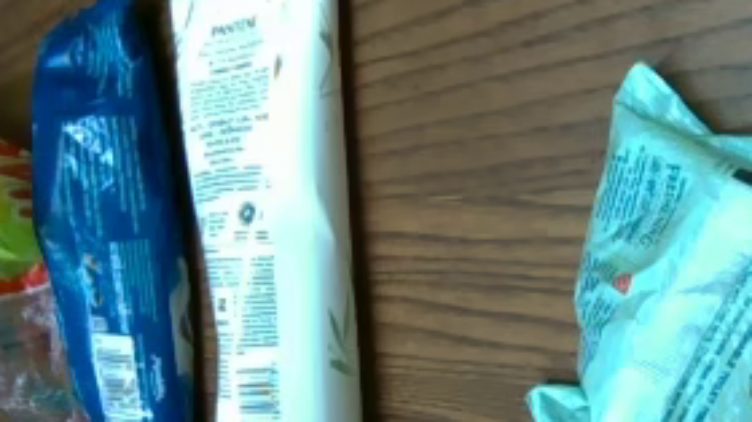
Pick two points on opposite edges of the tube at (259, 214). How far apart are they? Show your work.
True span ≈ 5.0 cm
Edge pixels: (196, 217), (346, 210)
Span in pixels = √((346 - 196)² + (217 - 210)²) = 150 px
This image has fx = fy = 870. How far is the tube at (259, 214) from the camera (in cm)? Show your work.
Depth = focal length · true span / span in pixels = 870 · 5.0 / 150 = 29.0 cm
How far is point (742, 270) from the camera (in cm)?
18.5
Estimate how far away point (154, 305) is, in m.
0.33
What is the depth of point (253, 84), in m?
0.27
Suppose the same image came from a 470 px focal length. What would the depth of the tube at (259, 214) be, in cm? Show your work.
Depth = focal length · true span / span in pixels = 470 · 5.0 / 150 = 15.7 cm
